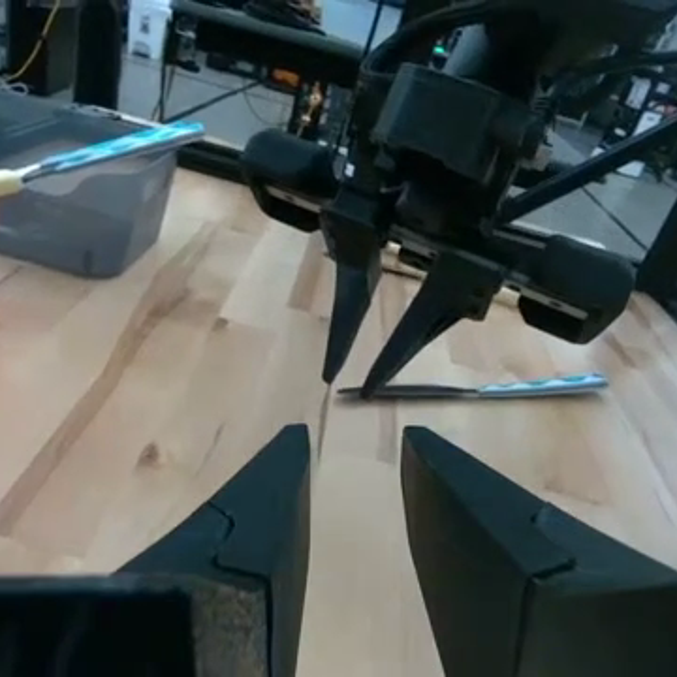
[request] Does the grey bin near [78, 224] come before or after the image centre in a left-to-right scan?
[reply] Before
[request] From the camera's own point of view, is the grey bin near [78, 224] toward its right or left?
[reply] Left
